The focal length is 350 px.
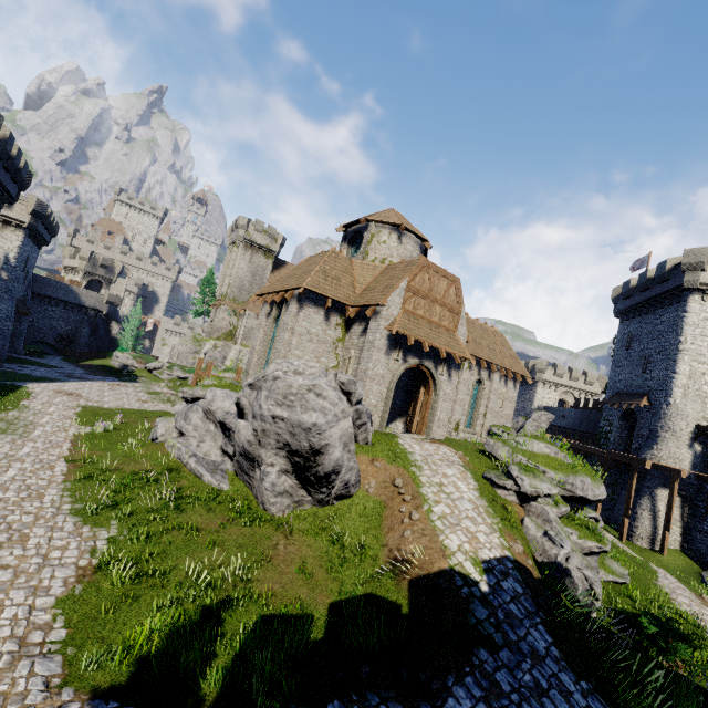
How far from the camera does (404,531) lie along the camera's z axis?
1126cm

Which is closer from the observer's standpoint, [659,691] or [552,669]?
[552,669]

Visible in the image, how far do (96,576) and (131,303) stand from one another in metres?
80.8

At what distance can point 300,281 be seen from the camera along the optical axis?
18.5m

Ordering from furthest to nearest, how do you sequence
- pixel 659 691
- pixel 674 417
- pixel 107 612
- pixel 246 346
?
pixel 246 346, pixel 674 417, pixel 659 691, pixel 107 612

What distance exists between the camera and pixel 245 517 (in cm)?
1253

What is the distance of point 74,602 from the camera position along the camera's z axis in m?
7.80

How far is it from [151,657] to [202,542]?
155 inches

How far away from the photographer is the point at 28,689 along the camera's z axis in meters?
5.71

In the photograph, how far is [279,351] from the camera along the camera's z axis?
18375 millimetres

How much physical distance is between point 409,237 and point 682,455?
2569 cm

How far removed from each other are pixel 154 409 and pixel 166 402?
4889 mm

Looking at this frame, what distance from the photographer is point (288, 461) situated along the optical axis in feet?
41.0

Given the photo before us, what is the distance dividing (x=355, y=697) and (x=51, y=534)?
354 inches

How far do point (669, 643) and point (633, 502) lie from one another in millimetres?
21026

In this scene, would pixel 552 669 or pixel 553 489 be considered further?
pixel 553 489

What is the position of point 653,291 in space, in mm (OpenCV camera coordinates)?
(26931, -5625, 31859)

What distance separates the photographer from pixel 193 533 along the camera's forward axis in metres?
11.1

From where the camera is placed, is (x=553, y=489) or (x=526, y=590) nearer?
(x=526, y=590)

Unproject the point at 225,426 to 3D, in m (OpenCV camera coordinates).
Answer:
(-5.58, 3.14, 15.32)

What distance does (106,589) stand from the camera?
8406 millimetres

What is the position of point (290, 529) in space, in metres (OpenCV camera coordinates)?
(-2.19, 6.03, 12.16)

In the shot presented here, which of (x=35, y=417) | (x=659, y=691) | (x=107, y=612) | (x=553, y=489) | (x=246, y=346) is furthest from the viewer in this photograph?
(x=246, y=346)
